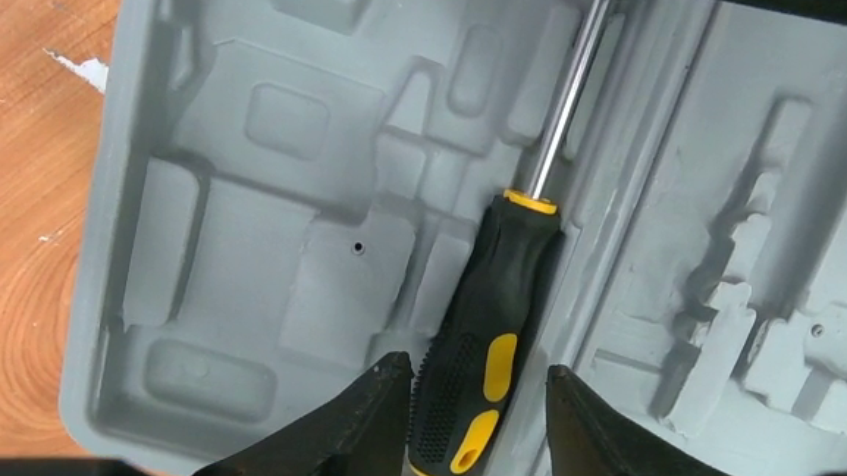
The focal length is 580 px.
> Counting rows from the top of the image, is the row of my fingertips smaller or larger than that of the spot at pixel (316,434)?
Smaller.
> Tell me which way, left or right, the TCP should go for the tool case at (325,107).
Left.
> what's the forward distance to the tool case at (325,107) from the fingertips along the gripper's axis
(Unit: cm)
Roughly 5.2 centimeters.
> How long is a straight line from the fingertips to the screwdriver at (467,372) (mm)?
Roughly 3 millimeters.
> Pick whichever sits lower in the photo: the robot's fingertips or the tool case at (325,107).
The robot's fingertips.
